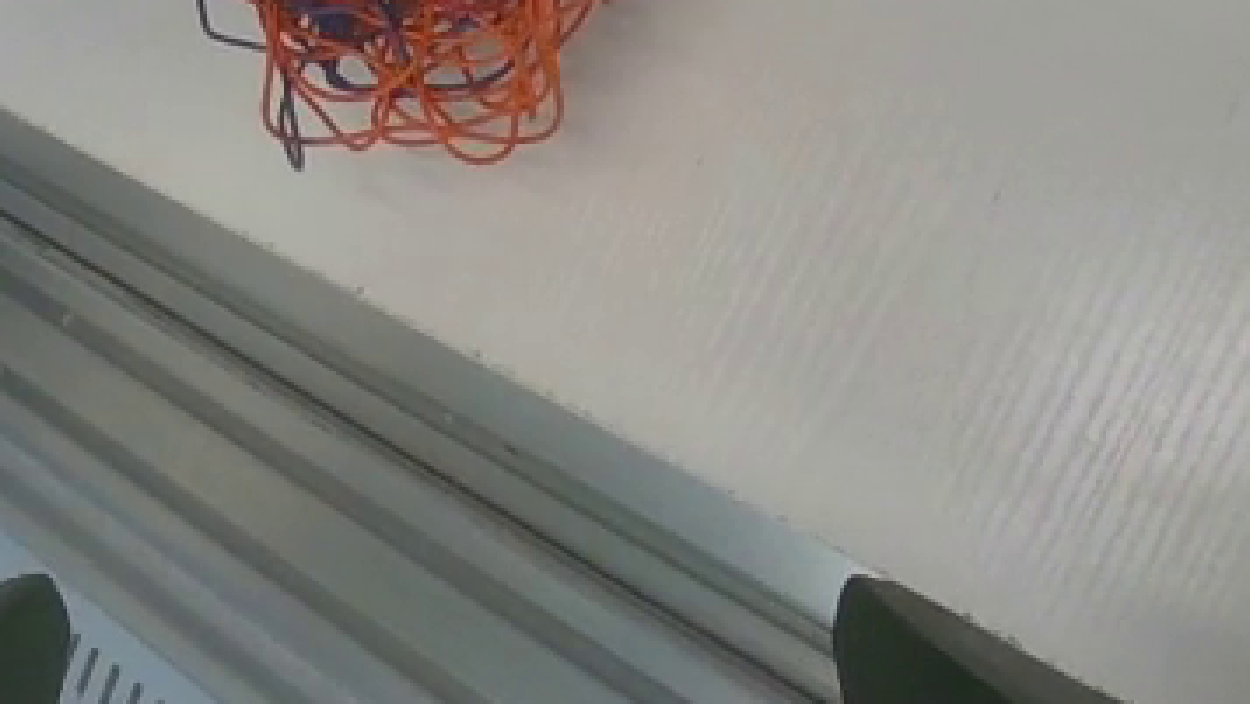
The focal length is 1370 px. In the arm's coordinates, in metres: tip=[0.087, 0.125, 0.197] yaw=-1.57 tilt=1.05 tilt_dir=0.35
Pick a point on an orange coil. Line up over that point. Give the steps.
Orange coil: at (421, 40)
Going straight down, the gripper lands at: (901, 551)
Error right in the picture ≈ -0.104 m
Error up in the picture ≈ 0.127 m
Picture right, in the arm's axes = (cos(yaw), sin(yaw)) = (cos(-1.57), sin(-1.57)) = (0.001, -1.000)
Picture up, in the arm's axes = (-sin(yaw), cos(yaw)) = (1.000, 0.001)
Move = error right · picture right + error up · picture up = -0.104 · (0.001, -1.000) + 0.127 · (1.000, 0.001) = (0.127, 0.104) m
Goal = tip + move = (0.087, 0.125) + (0.127, 0.104) = (0.214, 0.229) m
Distance to move = √(0.127² + 0.104²) = 0.164 m
Lined up already (within 0.02 m)? 0.164 ≥ 0.02, so no
